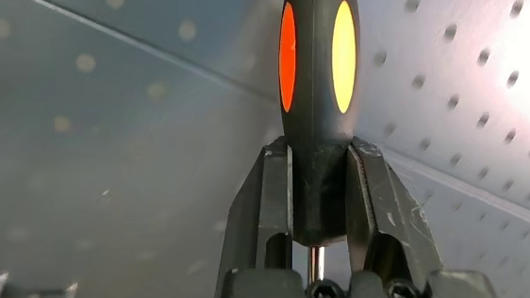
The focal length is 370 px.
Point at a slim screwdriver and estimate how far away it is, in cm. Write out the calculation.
Position in the image: (318, 91)
Edges: (280, 101), (354, 101)
Size in pixels = 354 - 280 = 74 px
True size ~ 2.2 cm
Depth = focal length * true size / size in pixels = 370 * 2.2 / 74 = 11.0 cm
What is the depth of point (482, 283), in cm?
6.4
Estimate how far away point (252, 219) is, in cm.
8.5
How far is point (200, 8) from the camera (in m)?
0.130
